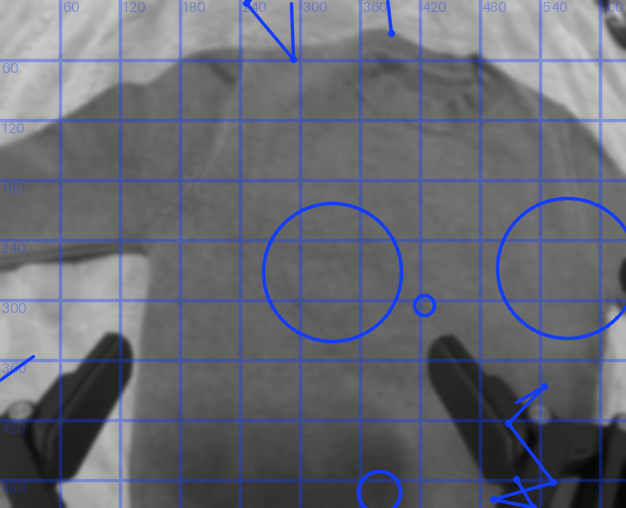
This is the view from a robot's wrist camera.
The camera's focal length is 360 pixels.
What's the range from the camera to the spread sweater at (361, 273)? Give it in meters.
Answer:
0.249 m
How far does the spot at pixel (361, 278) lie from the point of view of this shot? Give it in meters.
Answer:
0.249 m
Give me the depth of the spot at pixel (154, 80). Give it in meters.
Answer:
0.263 m
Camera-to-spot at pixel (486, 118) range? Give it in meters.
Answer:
0.271 m
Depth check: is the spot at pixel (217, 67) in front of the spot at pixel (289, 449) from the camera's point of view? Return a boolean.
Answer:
false
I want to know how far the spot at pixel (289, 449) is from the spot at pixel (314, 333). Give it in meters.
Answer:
0.086 m
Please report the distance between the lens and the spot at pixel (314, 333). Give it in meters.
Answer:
0.241 m
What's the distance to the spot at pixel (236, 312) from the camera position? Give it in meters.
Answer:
0.239 m
